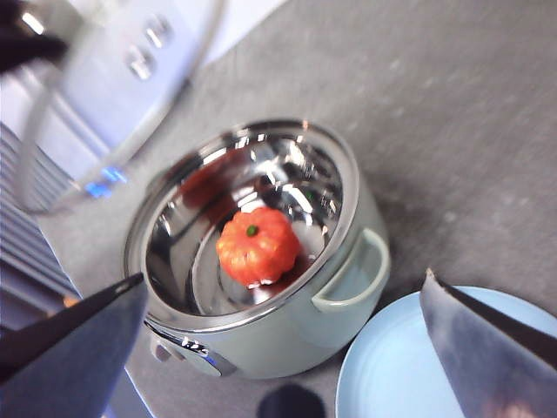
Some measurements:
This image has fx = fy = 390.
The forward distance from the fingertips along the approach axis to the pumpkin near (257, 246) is 21cm.
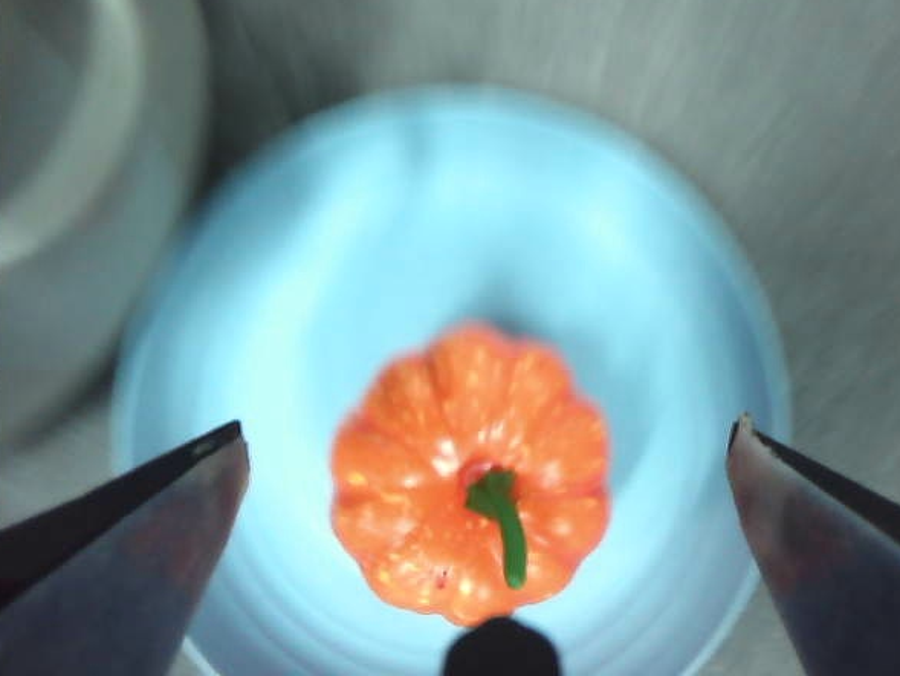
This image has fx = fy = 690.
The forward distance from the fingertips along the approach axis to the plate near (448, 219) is 12cm.
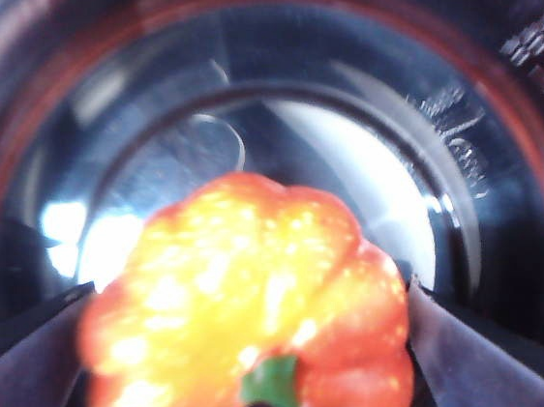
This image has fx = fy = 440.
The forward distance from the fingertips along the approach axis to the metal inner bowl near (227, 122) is 4cm.
